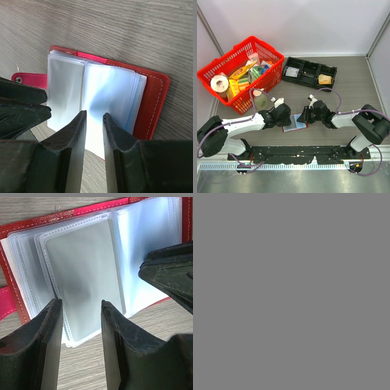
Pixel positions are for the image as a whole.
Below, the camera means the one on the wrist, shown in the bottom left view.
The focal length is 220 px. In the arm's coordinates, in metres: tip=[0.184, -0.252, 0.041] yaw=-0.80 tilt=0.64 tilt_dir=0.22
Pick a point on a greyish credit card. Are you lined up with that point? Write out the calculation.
Greyish credit card: at (83, 264)
Going straight down, the gripper lands at: (74, 296)
Error right in the picture ≈ 0.008 m
Error up in the picture ≈ 0.024 m
Picture right, in the arm's axes = (cos(yaw), sin(yaw)) = (cos(-0.80), sin(-0.80)) = (0.697, -0.717)
Picture up, in the arm's axes = (-sin(yaw), cos(yaw)) = (0.717, 0.697)
Move = error right * picture right + error up * picture up = 0.008 * (0.697, -0.717) + 0.024 * (0.717, 0.697) = (0.023, 0.011) m
Target = tip + move = (0.184, -0.252) + (0.023, 0.011) = (0.207, -0.241) m
Distance to move = sqrt(0.023^2 + 0.011^2) = 0.025 m
Lined up (within 0.02 m)? 0.025 >= 0.02, so no
